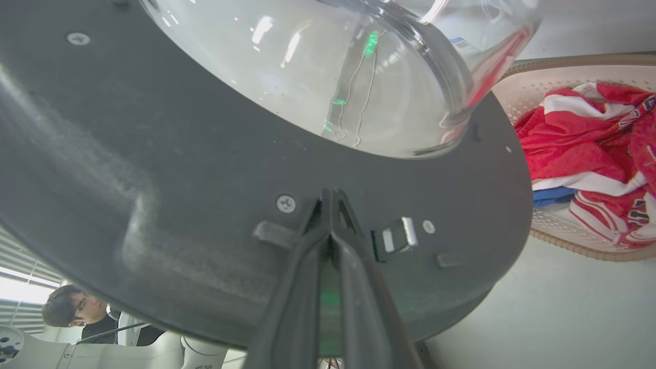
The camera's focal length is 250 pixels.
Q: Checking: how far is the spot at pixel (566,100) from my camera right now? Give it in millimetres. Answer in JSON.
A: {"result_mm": 364}
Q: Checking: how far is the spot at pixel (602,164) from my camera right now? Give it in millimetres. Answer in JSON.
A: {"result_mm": 333}
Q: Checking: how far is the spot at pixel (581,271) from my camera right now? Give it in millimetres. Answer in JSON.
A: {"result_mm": 388}
